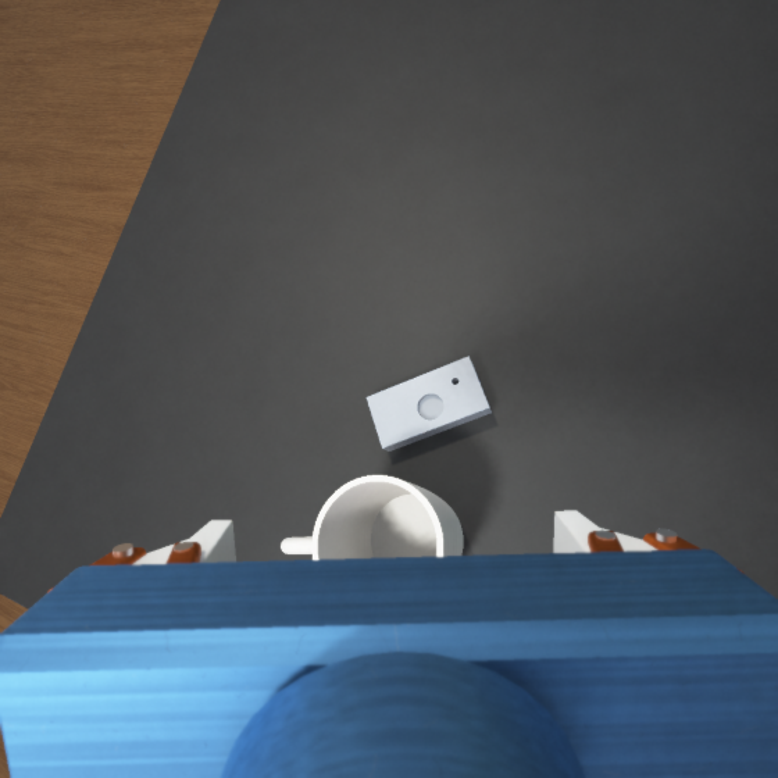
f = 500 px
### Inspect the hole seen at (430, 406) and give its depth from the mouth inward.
5 mm.

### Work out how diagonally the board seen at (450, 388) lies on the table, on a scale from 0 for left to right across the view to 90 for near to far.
18°.

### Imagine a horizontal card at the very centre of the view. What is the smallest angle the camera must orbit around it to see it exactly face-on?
22°.

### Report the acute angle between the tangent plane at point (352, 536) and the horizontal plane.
88°.

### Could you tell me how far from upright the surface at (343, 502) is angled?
1°.

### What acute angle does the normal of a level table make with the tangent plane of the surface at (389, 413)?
90°.

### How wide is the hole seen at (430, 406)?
20 mm.

